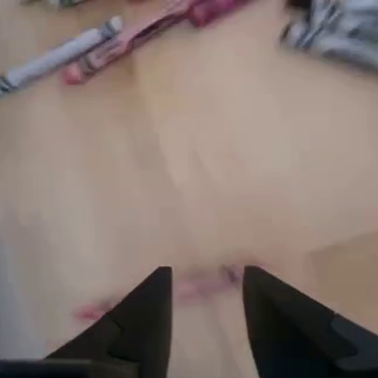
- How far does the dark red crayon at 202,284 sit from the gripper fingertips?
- roughly 6.8 cm
